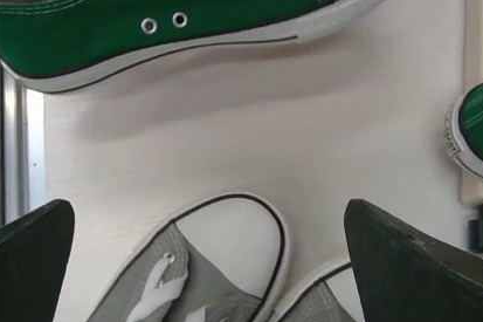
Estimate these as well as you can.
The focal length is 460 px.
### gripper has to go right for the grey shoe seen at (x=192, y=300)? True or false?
false

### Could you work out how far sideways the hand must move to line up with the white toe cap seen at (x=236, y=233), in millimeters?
right 14 millimeters

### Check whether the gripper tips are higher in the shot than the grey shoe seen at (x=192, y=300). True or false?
true

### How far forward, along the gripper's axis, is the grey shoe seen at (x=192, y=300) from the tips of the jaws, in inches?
0.9 inches

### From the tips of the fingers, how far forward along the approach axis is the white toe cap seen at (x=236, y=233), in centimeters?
6.1 centimeters

